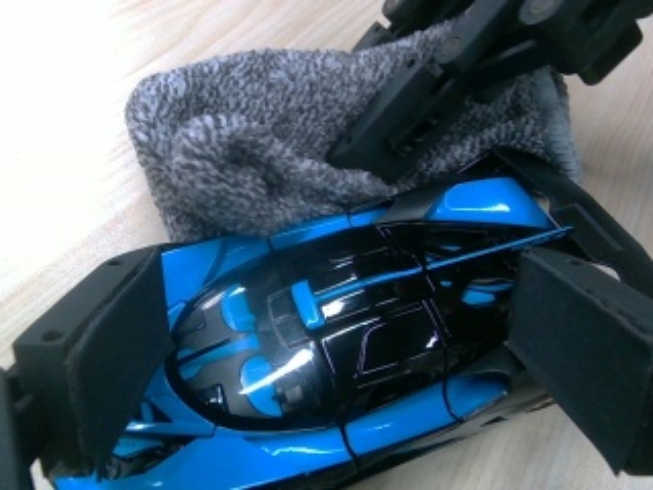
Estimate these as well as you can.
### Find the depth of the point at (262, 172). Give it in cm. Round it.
I'd say 12 cm.

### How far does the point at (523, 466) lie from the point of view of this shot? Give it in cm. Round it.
About 12 cm.

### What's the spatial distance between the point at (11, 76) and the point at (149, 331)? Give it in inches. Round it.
Around 7 in.

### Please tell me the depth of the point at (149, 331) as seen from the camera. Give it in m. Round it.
Depth: 0.08 m.

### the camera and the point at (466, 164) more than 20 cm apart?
No

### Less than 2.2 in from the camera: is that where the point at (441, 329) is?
No

